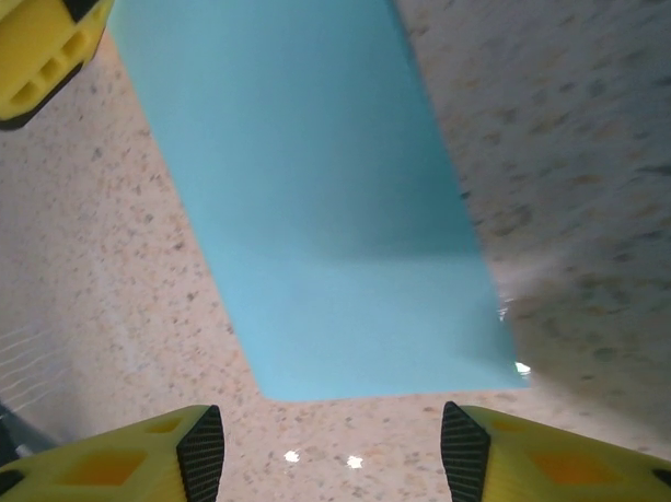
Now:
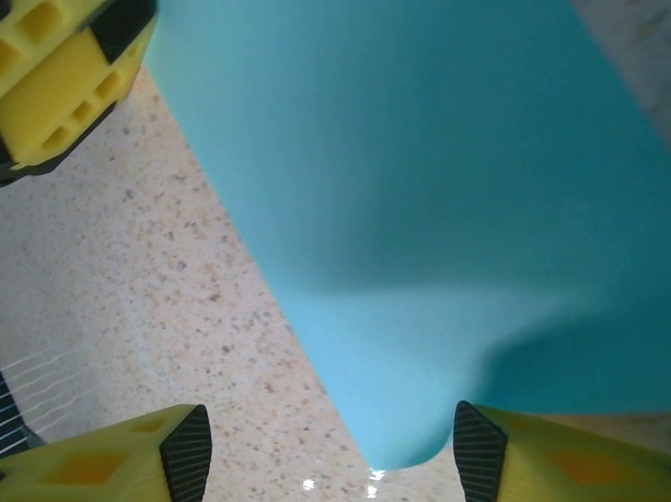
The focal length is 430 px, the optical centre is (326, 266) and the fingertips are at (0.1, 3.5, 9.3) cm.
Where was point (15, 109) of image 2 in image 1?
out of view
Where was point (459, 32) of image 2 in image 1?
out of view
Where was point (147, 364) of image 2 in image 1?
[118, 322]
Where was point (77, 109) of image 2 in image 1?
[45, 66]
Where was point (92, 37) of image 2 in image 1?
out of view
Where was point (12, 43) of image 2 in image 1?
out of view
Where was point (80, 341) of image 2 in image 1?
[54, 307]
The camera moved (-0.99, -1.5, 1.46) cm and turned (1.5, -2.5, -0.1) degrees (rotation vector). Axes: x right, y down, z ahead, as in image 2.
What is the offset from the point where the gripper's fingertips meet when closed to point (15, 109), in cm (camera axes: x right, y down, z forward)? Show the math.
Match in image 1: out of view, so can't triangulate
Depth by eye: about 11.7 cm
Right of the camera = (x - centre x) * depth / focal length = (15 - 326) * 11.7 / 430 = -8.5 cm
Down from the camera = (y - centre y) * depth / focal length = (109 - 266) * 11.7 / 430 = -4.3 cm
Offset = (right, down, depth) - fingertips = (-8.5, -4.3, 11.7) - (0.1, 3.5, 9.3) = (-8.6, -7.8, 2.4) cm
Would closing now pinch that exact spot? no
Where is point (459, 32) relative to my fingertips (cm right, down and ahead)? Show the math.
Match in image 1: out of view, so can't triangulate
Depth by eye: about 7.6 cm
Right of the camera = (x - centre x) * depth / focal length = (459 - 326) * 7.6 / 430 = 2.4 cm
Down from the camera = (y - centre y) * depth / focal length = (32 - 266) * 7.6 / 430 = -4.1 cm
Offset = (right, down, depth) - fingertips = (2.4, -4.1, 7.6) - (0.1, 3.5, 9.3) = (2.3, -7.6, -1.7) cm
Would closing now pinch that exact spot? no
